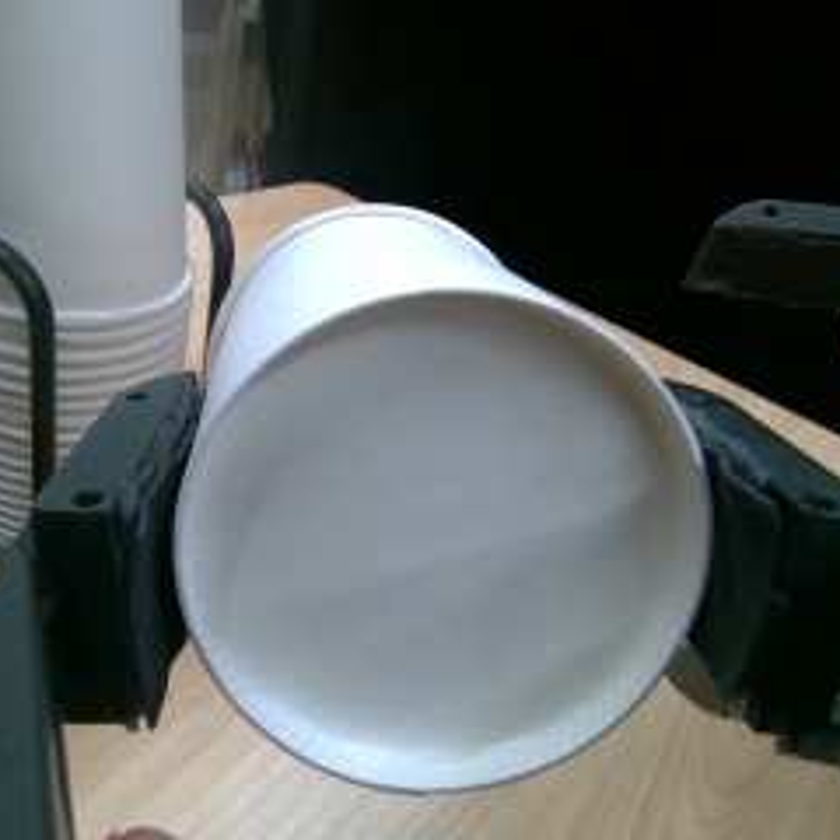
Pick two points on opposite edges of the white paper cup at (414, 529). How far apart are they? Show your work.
Physical size ≈ 5.5 cm
Opposite edges: (273, 739), (567, 304)
Size in the image = sqrt((567 - 273)^2 + (739 - 304)^2) = 525 px
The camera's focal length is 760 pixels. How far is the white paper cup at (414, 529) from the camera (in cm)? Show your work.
Depth = focal length * physical size / size in the image = 760 * 5.5 / 525 = 8.0 cm
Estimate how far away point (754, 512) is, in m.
0.075
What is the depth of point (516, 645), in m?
0.085
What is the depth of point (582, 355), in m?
0.077
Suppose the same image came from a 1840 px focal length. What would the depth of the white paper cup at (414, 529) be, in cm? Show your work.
Depth = focal length * physical size / size in the image = 1840 * 5.5 / 525 = 19.3 cm
